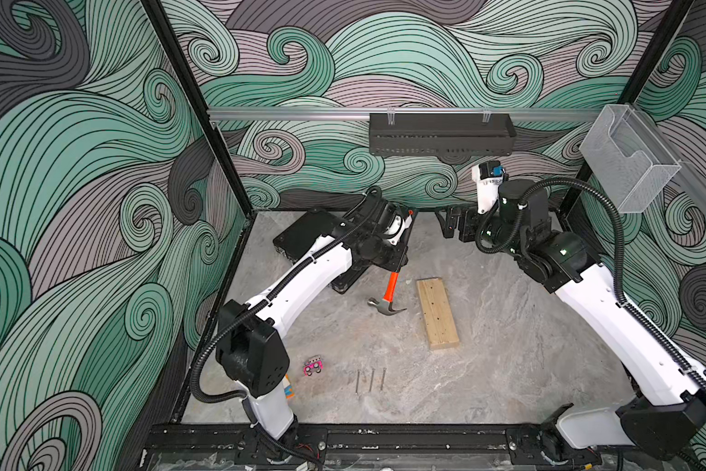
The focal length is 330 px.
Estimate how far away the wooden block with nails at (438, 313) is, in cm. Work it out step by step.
Endpoints: (430, 278), (445, 348)
Actual size ~ 20.4 cm
Size in the image = sqrt((445 - 430)**2 + (348 - 278)**2) = 72 px
Depth = focal length * actual size / size in the image = 330 * 20.4 / 72 = 93.5 cm
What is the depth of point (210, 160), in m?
1.030
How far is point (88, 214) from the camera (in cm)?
61.9
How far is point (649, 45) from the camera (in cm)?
83.2
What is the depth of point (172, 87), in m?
0.857
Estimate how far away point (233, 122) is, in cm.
101.3
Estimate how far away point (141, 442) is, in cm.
74.4
